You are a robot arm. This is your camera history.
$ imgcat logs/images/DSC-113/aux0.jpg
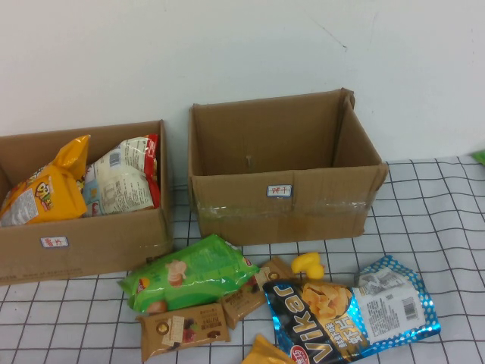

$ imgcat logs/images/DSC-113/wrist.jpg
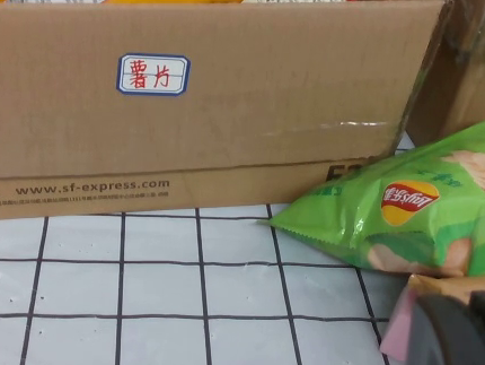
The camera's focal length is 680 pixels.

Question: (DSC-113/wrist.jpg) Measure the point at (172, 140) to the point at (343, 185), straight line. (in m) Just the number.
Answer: 0.108

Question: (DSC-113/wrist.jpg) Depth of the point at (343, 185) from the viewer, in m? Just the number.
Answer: 0.421

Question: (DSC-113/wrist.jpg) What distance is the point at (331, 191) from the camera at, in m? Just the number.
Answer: 0.425

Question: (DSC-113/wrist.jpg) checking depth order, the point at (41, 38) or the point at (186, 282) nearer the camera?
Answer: point at (41, 38)

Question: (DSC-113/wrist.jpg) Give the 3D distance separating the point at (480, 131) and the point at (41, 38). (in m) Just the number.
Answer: 0.281

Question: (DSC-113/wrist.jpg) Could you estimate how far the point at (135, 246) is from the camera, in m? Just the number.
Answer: 0.416

